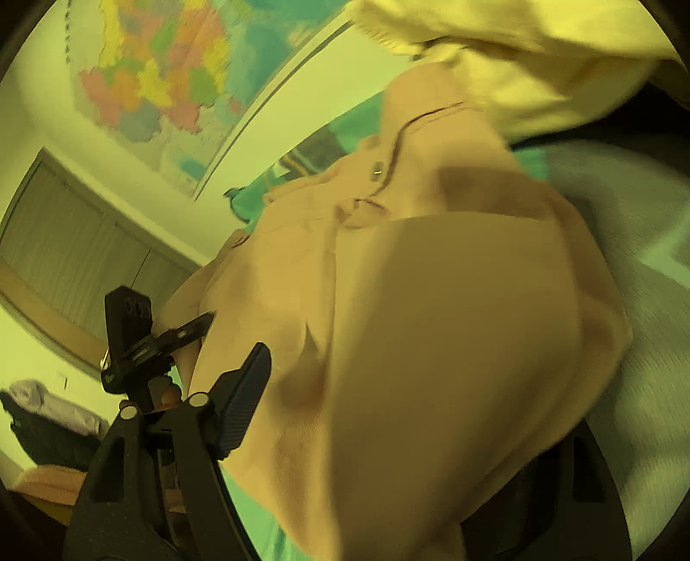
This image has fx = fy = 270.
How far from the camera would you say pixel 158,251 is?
1189 millimetres
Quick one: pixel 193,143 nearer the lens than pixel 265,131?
No
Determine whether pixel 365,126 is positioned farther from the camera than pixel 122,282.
No
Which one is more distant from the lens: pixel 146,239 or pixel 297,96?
Pixel 146,239
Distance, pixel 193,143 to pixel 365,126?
390 millimetres
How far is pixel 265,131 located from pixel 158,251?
1204 millimetres
